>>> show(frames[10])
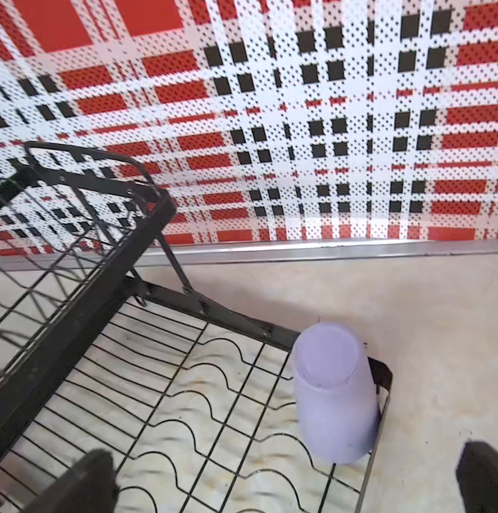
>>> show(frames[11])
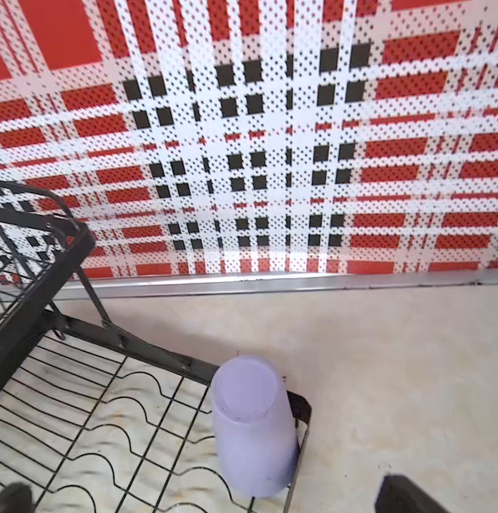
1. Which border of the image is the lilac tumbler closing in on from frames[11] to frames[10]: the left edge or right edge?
Right edge
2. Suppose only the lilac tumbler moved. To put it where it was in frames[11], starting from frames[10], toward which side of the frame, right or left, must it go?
Left
